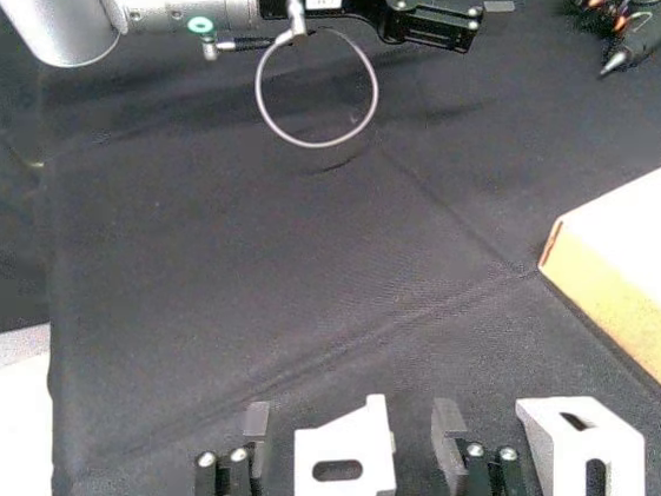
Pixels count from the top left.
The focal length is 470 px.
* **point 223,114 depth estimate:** 38.9 cm.
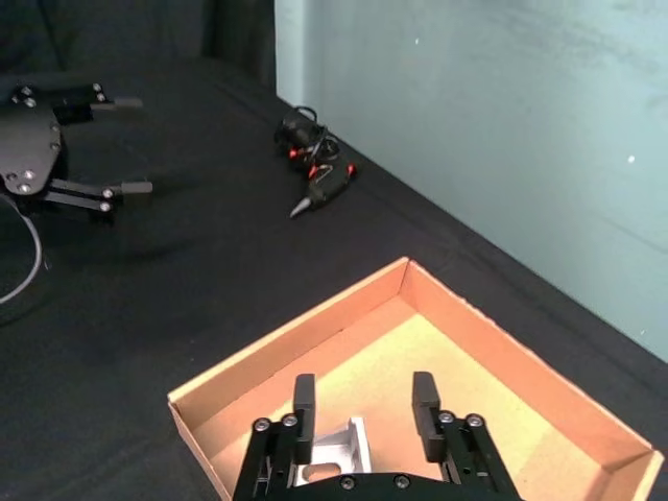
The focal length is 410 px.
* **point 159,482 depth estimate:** 22.6 cm.
